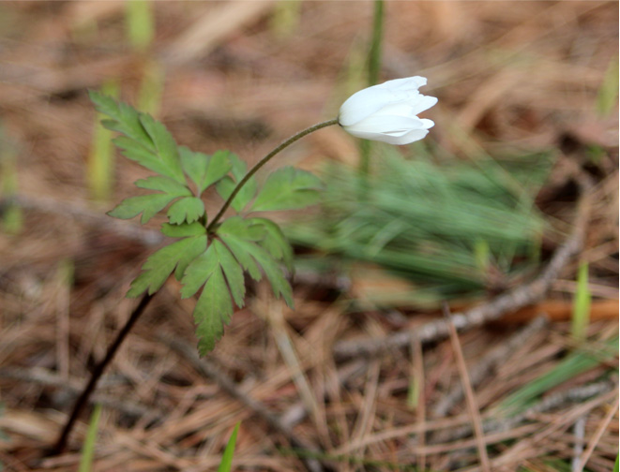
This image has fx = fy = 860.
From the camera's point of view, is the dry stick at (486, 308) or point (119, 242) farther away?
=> point (119, 242)
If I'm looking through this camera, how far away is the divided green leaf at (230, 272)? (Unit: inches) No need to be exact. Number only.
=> 7
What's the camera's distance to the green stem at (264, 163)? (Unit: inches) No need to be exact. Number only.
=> 6
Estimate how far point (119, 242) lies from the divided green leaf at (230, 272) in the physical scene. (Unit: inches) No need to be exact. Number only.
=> 4
